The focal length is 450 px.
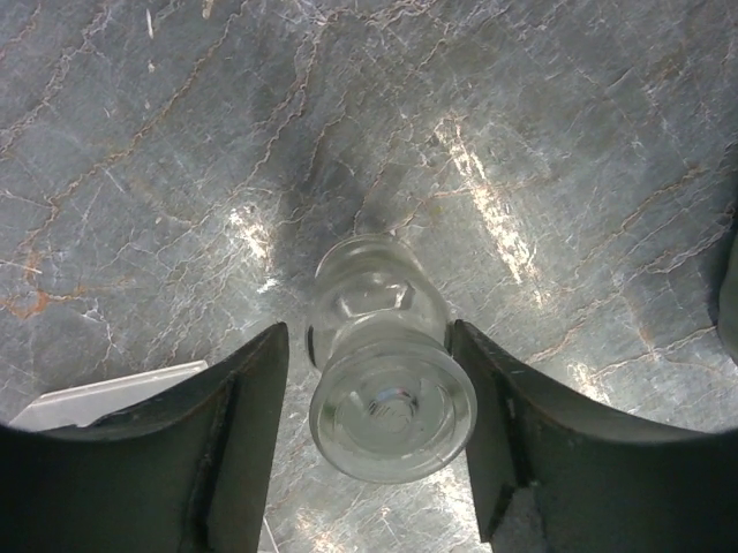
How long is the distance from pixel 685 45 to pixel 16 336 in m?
0.282

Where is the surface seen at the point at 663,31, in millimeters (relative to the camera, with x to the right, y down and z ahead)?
(103, -88, 160)

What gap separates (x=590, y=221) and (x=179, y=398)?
164 millimetres

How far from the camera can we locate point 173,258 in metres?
0.176

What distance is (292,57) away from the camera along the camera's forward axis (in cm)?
15.5

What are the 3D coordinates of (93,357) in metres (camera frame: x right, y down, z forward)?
(-0.118, 0.033, 0.188)

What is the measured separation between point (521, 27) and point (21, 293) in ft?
0.702

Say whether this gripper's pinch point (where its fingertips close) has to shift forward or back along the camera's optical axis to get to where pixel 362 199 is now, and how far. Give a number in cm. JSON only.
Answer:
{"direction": "forward", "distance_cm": 2.4}

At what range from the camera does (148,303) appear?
18.2cm

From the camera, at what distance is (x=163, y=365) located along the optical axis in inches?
7.54

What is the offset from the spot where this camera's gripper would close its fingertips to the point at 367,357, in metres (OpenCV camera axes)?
(0.000, -0.002, -0.053)

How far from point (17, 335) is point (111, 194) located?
0.075 m

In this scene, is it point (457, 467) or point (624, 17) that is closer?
point (624, 17)

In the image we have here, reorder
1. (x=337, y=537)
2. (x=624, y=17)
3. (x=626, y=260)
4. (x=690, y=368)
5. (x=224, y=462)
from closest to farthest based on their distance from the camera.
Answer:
(x=224, y=462) → (x=624, y=17) → (x=626, y=260) → (x=690, y=368) → (x=337, y=537)

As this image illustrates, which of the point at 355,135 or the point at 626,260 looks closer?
the point at 355,135

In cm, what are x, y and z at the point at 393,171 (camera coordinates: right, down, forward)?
(0.7, -4.0, 17.1)

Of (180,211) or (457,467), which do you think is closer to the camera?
(180,211)

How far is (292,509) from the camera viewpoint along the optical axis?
0.222 meters

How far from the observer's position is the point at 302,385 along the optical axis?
0.199 m

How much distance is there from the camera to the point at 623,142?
17.3 centimetres

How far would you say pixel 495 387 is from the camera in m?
0.097

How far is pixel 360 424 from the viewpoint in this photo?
101mm

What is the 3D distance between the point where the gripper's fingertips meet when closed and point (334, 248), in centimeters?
4.5

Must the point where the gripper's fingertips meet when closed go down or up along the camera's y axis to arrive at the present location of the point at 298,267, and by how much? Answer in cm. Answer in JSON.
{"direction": "up", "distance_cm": 2.3}

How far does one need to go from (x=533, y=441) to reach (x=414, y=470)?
0.042 metres

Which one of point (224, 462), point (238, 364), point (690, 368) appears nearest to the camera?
point (224, 462)

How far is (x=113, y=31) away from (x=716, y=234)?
24.2cm
